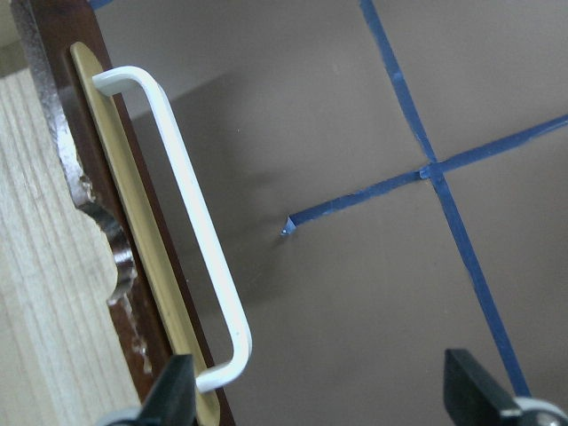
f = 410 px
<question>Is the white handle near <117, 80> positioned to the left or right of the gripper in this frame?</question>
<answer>For the white handle near <117, 80>, it's left.</answer>
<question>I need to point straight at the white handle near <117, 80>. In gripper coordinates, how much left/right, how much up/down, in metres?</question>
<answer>Shift 0.097 m left and 0.121 m up.</answer>
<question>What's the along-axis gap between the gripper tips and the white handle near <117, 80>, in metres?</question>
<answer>0.057 m in the pointing direction.</answer>
